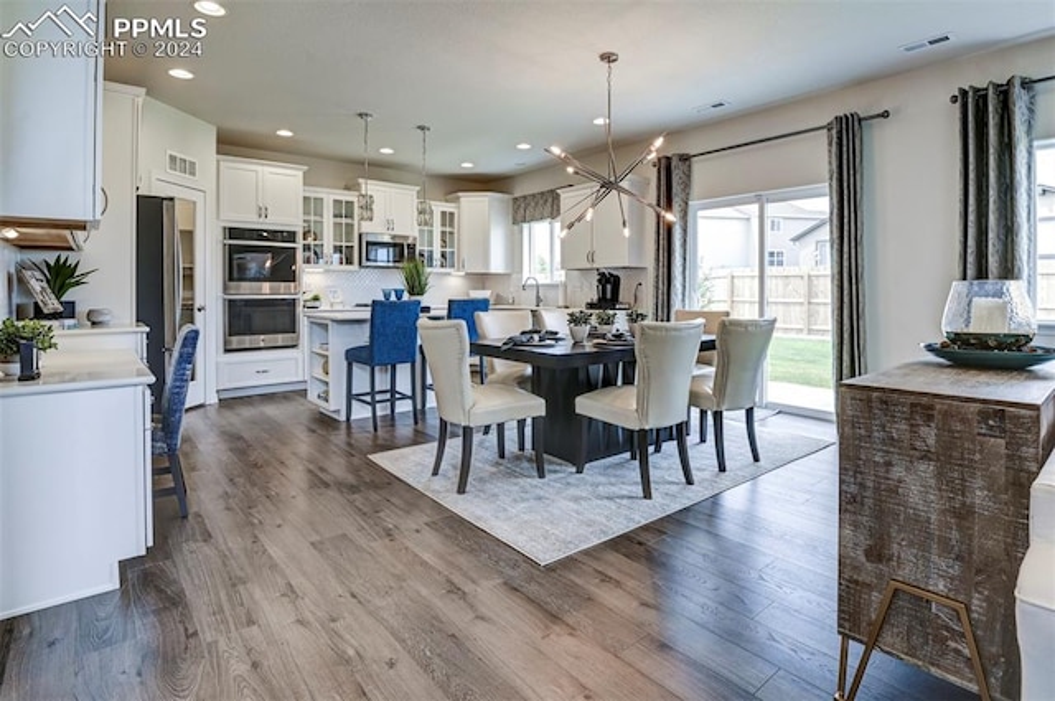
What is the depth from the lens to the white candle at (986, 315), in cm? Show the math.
Opposite edges: (969, 316), (1009, 316)
Physical size across the line of sight ~ 11.5 cm
Size in the image = 1009 - 969 = 40 px
Focal length ~ 570 px
Distance from the camera = focal length * physical size / size in the image = 570 * 11.5 / 40 = 163.9 cm
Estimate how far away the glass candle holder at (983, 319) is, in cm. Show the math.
Opposite edges: (942, 314), (1035, 315)
Physical size across the line of sight ~ 27.2 cm
Size in the image = sqrt((1035 - 942)**2 + (315 - 314)**2) = 93 px
Distance from the camera = focal length * physical size / size in the image = 570 * 27.2 / 93 = 166.7 cm
